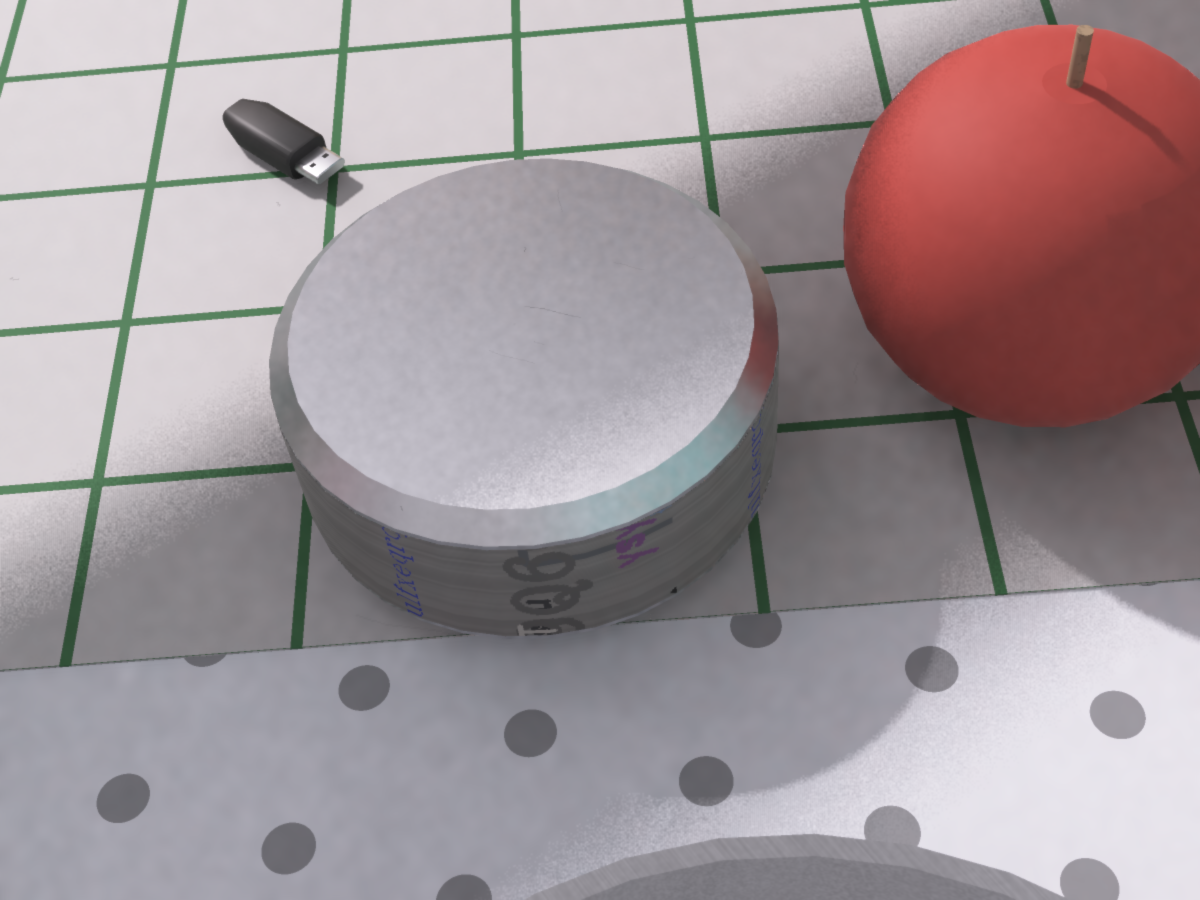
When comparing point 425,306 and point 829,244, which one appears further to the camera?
point 829,244

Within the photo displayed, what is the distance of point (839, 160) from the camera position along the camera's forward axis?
0.34 m

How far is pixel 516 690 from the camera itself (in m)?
0.27

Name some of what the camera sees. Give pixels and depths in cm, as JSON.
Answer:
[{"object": "can", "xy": [530, 396], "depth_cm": 25.9}]

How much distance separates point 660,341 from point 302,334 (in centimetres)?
5.9

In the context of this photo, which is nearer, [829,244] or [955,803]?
[955,803]

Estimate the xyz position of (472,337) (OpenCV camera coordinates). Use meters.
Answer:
(-0.021, -0.018, 0.267)

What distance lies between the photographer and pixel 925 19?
0.36m

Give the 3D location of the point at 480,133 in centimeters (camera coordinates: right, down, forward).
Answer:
(-2.6, -6.8, 35.0)

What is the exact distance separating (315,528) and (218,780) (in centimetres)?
4.9

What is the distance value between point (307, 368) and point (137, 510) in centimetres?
5.2

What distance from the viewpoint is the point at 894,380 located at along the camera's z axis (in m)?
0.30

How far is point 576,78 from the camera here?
0.36 meters

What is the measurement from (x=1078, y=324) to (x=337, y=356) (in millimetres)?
117

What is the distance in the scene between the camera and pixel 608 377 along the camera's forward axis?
0.26 m

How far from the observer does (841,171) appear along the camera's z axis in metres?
0.34

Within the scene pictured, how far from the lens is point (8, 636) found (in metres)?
0.28

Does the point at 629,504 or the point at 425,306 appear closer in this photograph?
the point at 629,504
